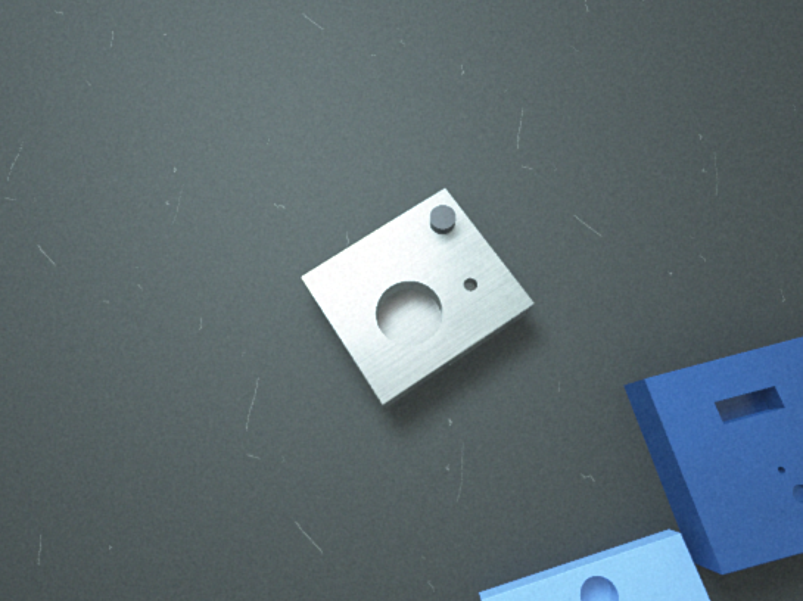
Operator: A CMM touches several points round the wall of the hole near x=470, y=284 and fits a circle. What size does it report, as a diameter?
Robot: roughly 1.0 cm
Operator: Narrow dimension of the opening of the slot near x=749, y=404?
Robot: roughly 1.4 cm
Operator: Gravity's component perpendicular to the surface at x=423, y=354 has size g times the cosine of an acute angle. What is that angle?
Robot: roughly 0°
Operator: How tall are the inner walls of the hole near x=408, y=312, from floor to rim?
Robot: roughly 2.0 cm
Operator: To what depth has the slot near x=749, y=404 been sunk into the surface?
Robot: roughly 1.5 cm
